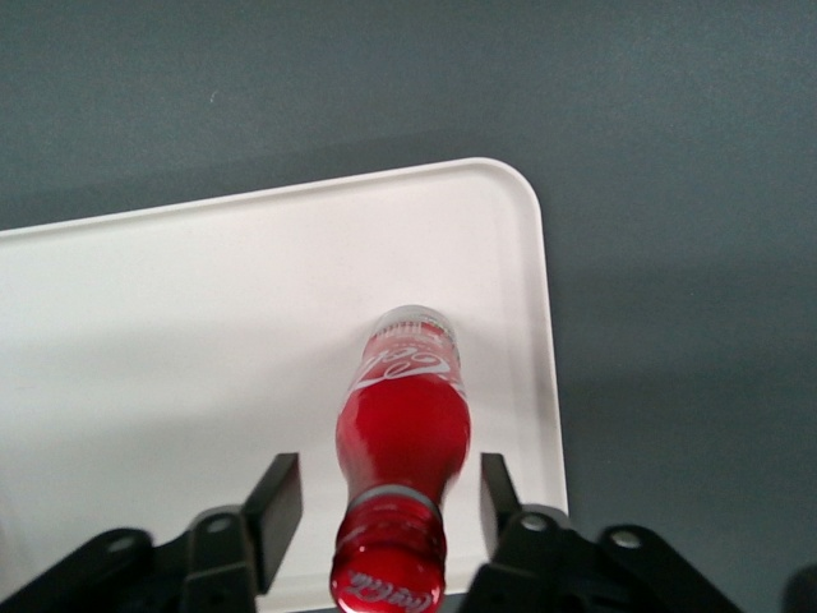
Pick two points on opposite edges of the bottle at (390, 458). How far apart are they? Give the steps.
Actual size ≈ 4.0 cm
Edge pixels: (339, 457), (463, 461)
Apparent size = √((463 - 339)² + (461 - 457)²) = 124 px
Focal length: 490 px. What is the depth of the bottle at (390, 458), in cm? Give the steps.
Distance from the camera = focal length × actual size / apparent size = 490 × 4.0 / 124 = 15.8 cm
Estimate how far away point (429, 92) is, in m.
0.266
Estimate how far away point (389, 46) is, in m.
0.262
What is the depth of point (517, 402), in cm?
30.0
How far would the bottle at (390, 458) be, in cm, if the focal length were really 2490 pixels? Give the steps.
Distance from the camera = focal length × actual size / apparent size = 2490 × 4.0 / 124 = 80.3 cm
